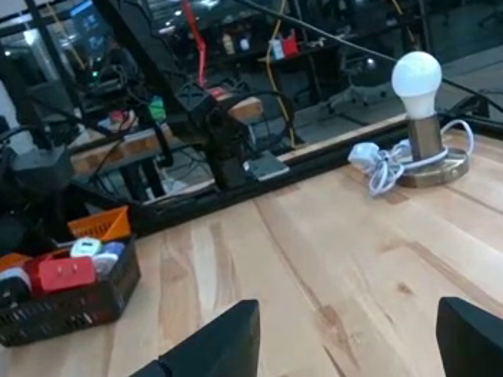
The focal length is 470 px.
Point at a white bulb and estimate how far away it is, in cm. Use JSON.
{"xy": [417, 69], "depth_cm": 57.2}
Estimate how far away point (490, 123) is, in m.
0.694
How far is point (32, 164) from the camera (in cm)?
49.7
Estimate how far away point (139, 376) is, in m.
0.071
